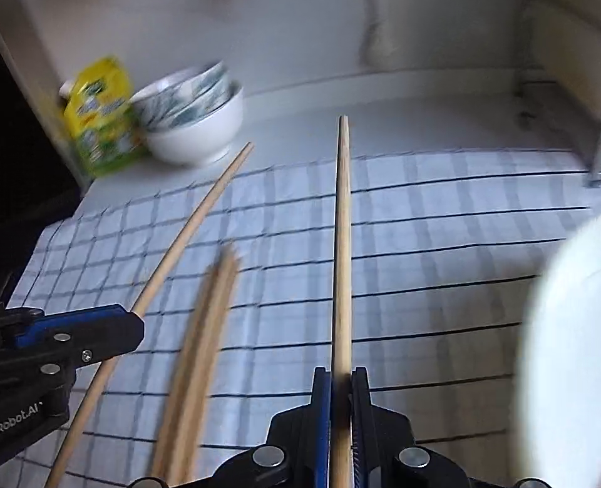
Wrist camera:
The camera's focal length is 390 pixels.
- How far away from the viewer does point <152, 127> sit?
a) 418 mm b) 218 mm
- a
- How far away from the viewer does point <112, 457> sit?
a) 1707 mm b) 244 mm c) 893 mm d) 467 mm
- b
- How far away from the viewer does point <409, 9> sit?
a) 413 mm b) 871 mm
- a
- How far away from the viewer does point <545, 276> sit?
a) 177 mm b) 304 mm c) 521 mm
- a
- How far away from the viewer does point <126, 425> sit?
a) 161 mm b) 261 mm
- b
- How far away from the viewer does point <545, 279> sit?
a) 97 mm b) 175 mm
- b
